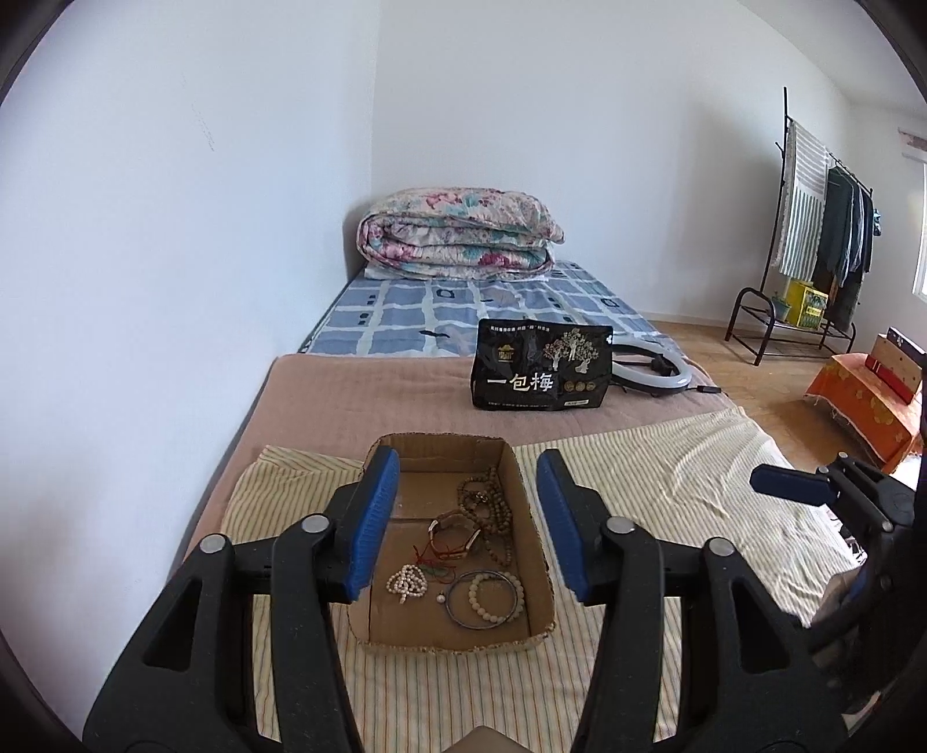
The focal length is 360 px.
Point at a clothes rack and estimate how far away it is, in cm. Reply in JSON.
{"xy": [764, 314], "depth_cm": 156.4}
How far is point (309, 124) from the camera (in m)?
0.66
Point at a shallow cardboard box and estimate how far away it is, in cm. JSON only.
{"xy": [435, 464], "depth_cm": 44.7}
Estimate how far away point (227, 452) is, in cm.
45.0
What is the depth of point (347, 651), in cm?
24.1
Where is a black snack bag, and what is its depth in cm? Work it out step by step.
Pixel: (529, 364)
Opposite edges: (540, 409), (542, 321)
Apparent span = sqrt((542 - 540)^2 + (409 - 321)^2) = 88 px
Real span ≈ 14.7 cm
Distance from the camera = focal length * real span / apparent span = 360 * 14.7 / 88 = 60.1 cm
